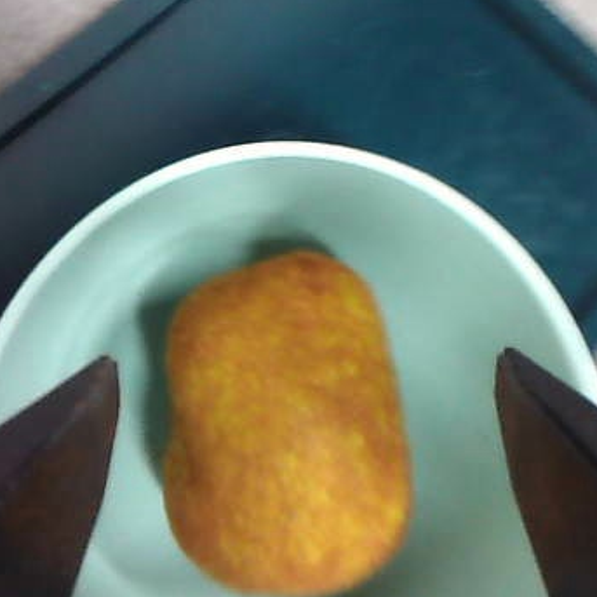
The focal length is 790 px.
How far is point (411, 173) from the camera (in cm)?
16.9
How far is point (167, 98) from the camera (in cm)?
22.5
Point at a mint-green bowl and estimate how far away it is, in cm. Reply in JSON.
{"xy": [472, 272], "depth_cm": 17.7}
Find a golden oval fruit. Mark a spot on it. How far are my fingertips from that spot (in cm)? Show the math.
Where the fingertips would meet: at (317, 375), depth ≈ 12.3 cm
Golden oval fruit: at (289, 420), depth ≈ 16.1 cm
Forward = object depth - fingertip depth = 16.1 - 12.3 = 3.8 cm
Right of the fingertips ≈ -0.5 cm
Down from the fingertips ≈ 1.8 cm
Straight-line distance = √(forward² + right² + down²) = √(3.8² + (-0.5)² + 1.8²) = 4.2 cm
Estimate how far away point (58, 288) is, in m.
0.159
